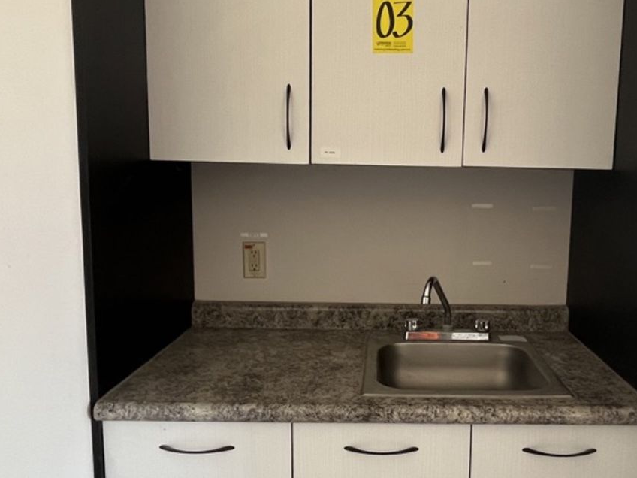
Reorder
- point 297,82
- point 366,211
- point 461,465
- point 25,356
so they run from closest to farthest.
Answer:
point 25,356 → point 461,465 → point 297,82 → point 366,211

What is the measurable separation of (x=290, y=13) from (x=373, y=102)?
0.97 ft

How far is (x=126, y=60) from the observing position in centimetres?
148

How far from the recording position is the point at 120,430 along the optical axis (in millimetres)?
1375

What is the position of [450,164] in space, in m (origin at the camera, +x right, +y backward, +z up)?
(0.35, -1.54, 0.19)

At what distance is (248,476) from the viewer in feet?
4.46

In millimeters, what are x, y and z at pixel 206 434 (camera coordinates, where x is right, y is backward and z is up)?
(-233, -1360, -426)

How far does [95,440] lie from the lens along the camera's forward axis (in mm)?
1376

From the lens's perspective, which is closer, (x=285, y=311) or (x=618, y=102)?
(x=618, y=102)

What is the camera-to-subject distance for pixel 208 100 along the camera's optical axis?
159cm

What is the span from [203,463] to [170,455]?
74mm

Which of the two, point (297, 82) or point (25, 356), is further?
point (297, 82)

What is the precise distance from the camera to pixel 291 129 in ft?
5.17

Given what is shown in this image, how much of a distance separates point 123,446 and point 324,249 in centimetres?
84

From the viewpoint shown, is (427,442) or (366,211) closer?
(427,442)

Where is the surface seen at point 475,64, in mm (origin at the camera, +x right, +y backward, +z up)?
(405, -1502, 440)

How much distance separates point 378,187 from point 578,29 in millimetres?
738

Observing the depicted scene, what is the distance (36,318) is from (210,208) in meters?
0.88

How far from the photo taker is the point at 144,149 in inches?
62.5

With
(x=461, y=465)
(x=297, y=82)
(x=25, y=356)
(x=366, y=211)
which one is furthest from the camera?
(x=366, y=211)

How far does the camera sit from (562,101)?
1.50 m

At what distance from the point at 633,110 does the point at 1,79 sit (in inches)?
51.3

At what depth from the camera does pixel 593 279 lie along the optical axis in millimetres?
1633
